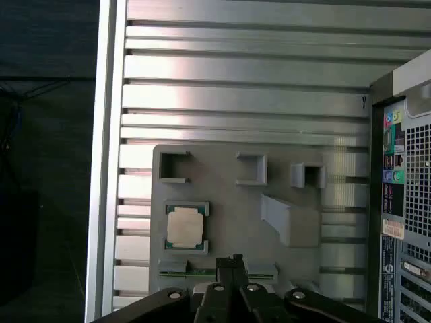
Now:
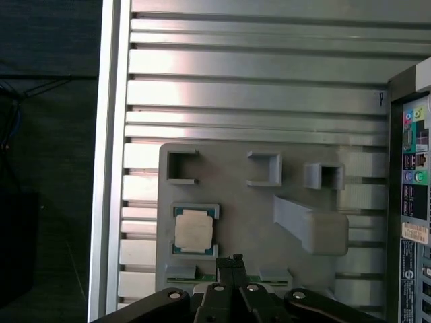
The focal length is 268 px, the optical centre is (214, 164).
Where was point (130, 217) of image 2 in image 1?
[125, 214]
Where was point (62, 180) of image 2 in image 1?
[61, 180]
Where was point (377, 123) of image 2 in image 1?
[360, 125]
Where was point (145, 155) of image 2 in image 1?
[140, 155]
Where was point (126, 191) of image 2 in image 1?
[121, 190]
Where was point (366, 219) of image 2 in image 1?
[349, 216]
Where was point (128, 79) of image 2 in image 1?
[123, 83]
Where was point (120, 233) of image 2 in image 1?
[116, 229]
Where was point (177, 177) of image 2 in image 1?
[169, 176]
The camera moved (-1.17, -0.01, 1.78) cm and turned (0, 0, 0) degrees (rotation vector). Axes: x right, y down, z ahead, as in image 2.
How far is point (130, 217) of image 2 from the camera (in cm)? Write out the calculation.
Same point in image 1: (125, 214)
Lens distortion: small
Without the rotation = (125, 214) rotated by (0, 0, 0) degrees = (125, 214)
Parallax in x = 125 - 130 = -5 px, too small to triangulate
Estimated depth ~ 33.3 cm
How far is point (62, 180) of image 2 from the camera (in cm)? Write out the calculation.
Same point in image 1: (61, 180)
Lens distortion: small
Without the rotation = (61, 180) rotated by (0, 0, 0) degrees = (61, 180)
Parallax in x = 61 - 62 = -1 px, too small to triangulate
Estimated depth ~ 119.0 cm
